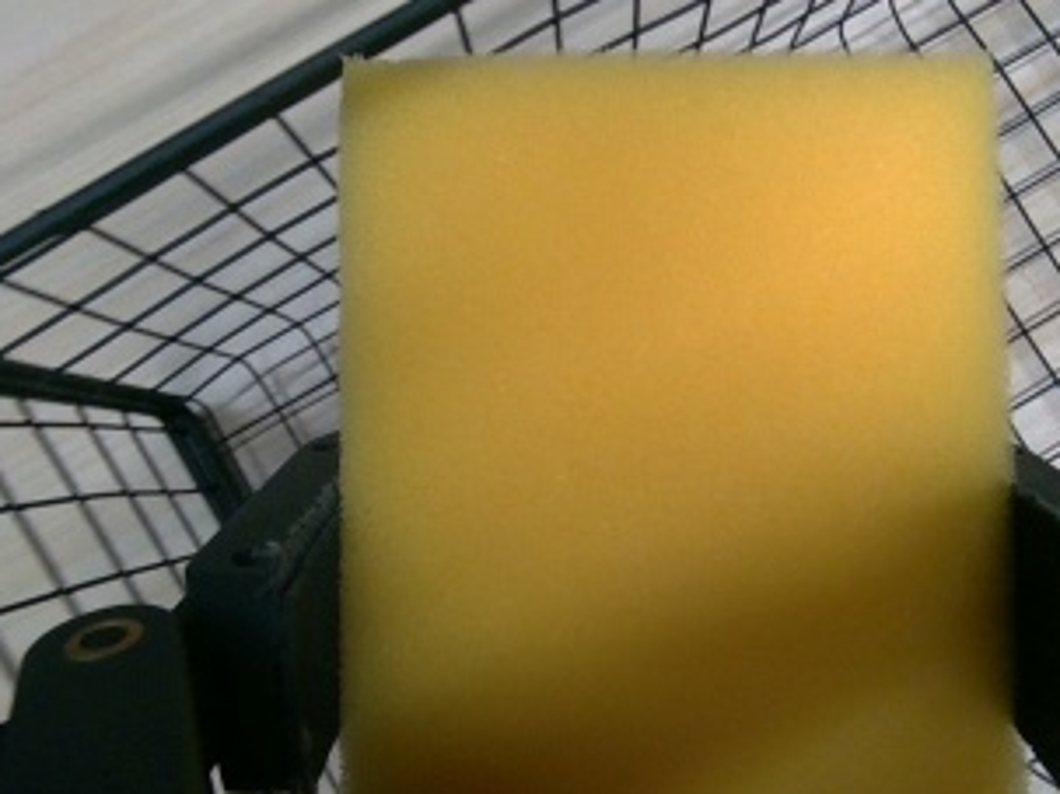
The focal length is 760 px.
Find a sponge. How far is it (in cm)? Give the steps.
Location: (669, 435)
Edge pixels: (344, 447), (1009, 447)
Size in pixels = 1009 - 344 = 665 px
True size ≈ 6.2 cm
Depth = focal length · true size / size in pixels = 760 · 6.2 / 665 = 7.1 cm
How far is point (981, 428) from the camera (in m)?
0.071
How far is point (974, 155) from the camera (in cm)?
7.0
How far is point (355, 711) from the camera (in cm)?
6.9
